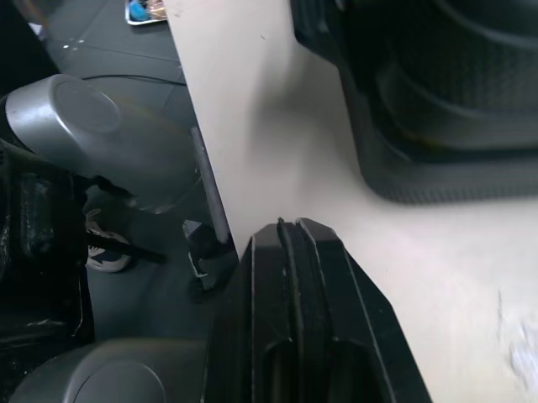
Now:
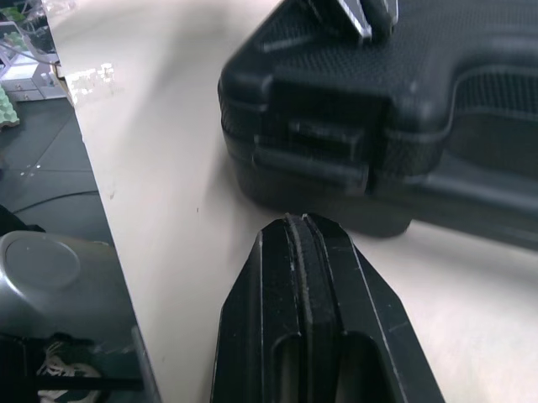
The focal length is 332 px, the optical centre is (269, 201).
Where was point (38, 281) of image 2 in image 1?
[83, 123]
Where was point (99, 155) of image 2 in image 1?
out of view
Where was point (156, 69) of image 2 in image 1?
out of view
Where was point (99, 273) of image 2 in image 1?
[139, 130]
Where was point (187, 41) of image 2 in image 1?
out of view
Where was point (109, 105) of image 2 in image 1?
out of view
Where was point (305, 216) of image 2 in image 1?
on the gripper
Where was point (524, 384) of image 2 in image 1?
out of view
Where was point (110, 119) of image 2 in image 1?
out of view
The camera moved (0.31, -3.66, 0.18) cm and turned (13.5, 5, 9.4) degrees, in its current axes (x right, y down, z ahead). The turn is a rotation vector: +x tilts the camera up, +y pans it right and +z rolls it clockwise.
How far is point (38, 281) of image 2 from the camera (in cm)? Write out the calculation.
In image 1: (83, 123)
Lens distortion: small
Corrected for the turn = (83, 123) rotated by (-13.5, -5, -9.4) degrees = (42, 235)
Shift in y = 235 − 281 = -46 px
Pixels from centre = 235 − 201 = 34 px
Depth = (focal length × move down − pixels from centre × move ahead) / shift = (332 × (-3.66) − 34 × 0.18) / (-46) = (-1215.12 − 6.12) / (-46) = -1221.24 / (-46) = 26.5 cm
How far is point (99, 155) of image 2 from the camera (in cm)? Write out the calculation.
In image 1: out of view, so can't triangulate
Estimated depth ≈ 16.8 cm
